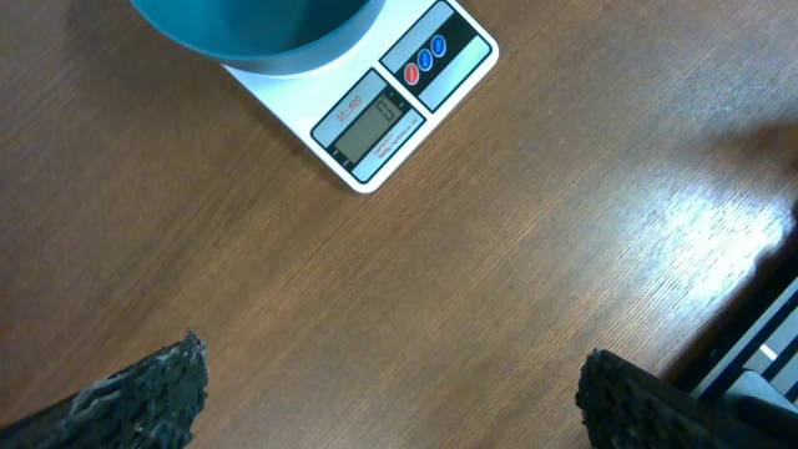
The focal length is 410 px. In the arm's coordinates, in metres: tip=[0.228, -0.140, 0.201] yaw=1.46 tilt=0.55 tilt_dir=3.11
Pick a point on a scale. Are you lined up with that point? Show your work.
Scale: pixel (388, 114)
Going straight down, the gripper lands at: (411, 295)
Offset right in the picture ~ -0.017 m
Offset up in the picture ~ 0.132 m
Picture right, in the arm's axes = (cos(yaw), sin(yaw)) = (cos(1.46), sin(1.46)) = (0.111, 0.994)
Picture up, in the arm's axes = (-sin(yaw), cos(yaw)) = (-0.994, 0.111)
Move = offset right * picture right + offset up * picture up = -0.017 * (0.111, 0.994) + 0.132 * (-0.994, 0.111) = (-0.133, -0.002) m
New position = tip + move = (0.228, -0.140) + (-0.133, -0.002) = (0.095, -0.142) m
Length of the move = sqrt((-0.133)**2 + (-0.002)**2) = 0.133 m
Lined up (within 0.02 m)? 0.133 >= 0.02, so no
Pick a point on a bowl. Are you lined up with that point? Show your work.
Bowl: pixel (256, 31)
Going straight down, the gripper lands at: (411, 295)
Offset right in the picture ~ -0.119 m
Offset up in the picture ~ 0.198 m
Picture right, in the arm's axes = (cos(yaw), sin(yaw)) = (cos(1.46), sin(1.46)) = (0.111, 0.994)
Picture up, in the arm's axes = (-sin(yaw), cos(yaw)) = (-0.994, 0.111)
Move = offset right * picture right + offset up * picture up = -0.119 * (0.111, 0.994) + 0.198 * (-0.994, 0.111) = (-0.210, -0.096) m
New position = tip + move = (0.228, -0.140) + (-0.210, -0.096) = (0.018, -0.236) m
Length of the move = sqrt((-0.210)**2 + (-0.096)**2) = 0.231 m
Lined up (within 0.02 m)? 0.231 >= 0.02, so no
